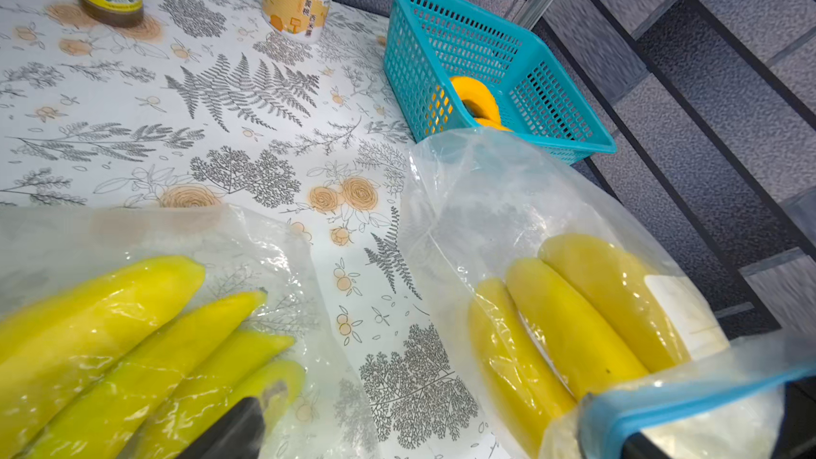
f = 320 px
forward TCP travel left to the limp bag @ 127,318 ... 4.2 centimetres
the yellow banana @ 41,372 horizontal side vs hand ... Left
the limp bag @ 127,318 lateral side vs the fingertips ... Left
